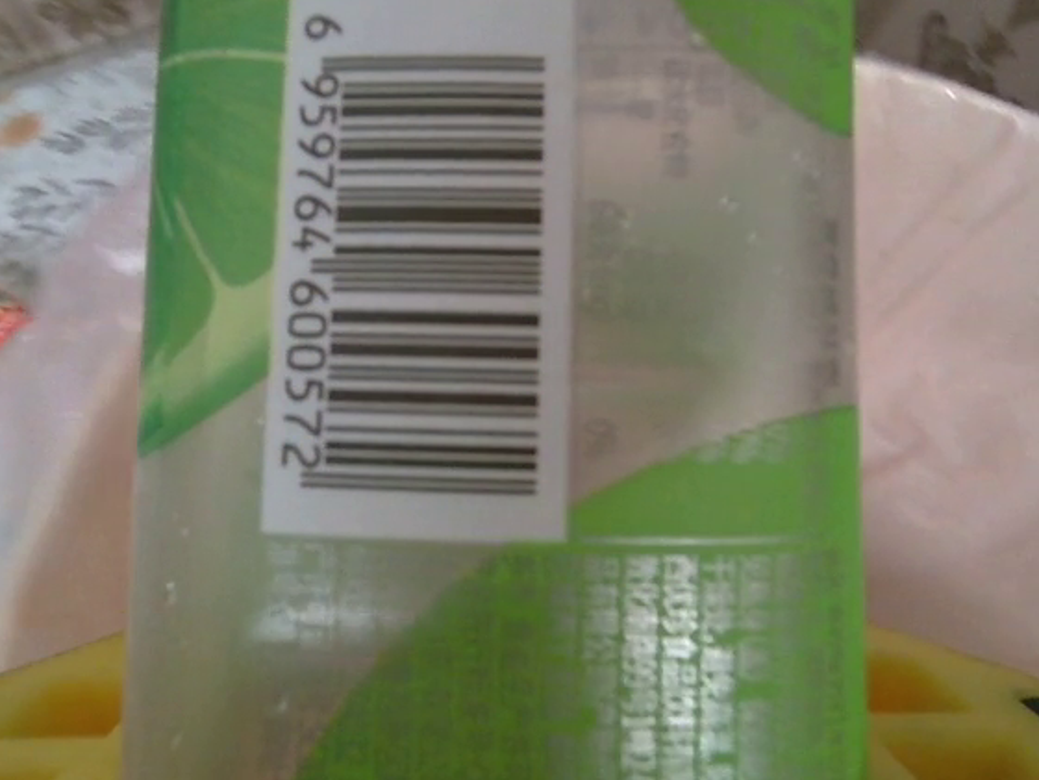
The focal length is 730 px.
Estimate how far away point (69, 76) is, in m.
0.527
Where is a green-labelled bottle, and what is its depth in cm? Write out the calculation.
Location: (500, 367)
Endpoints: (145, 346), (852, 346)
Apparent size = 852 − 145 = 707 px
Real size ≈ 5.3 cm
Distance = focal length × real size / apparent size = 730 × 5.3 / 707 = 5.5 cm
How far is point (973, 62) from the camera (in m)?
0.235
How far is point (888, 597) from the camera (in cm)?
26.1
